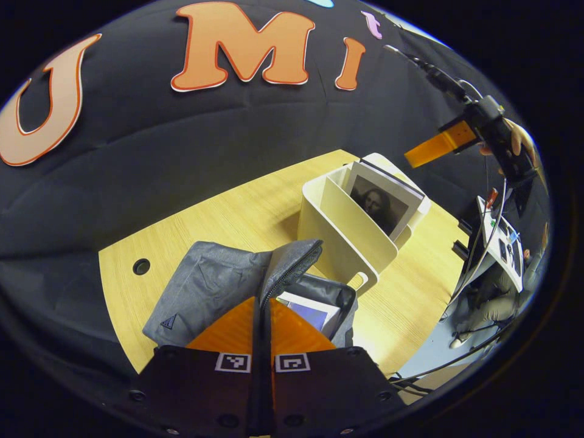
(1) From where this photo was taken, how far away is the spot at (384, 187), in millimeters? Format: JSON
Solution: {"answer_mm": 359}
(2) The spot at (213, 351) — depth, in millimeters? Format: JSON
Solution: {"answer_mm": 61}
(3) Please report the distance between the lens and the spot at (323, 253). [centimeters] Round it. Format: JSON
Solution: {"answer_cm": 42}
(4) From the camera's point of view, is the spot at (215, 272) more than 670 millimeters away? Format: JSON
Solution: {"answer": false}
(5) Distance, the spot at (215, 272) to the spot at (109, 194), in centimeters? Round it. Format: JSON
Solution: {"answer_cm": 34}
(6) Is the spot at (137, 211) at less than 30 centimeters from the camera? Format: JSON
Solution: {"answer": false}
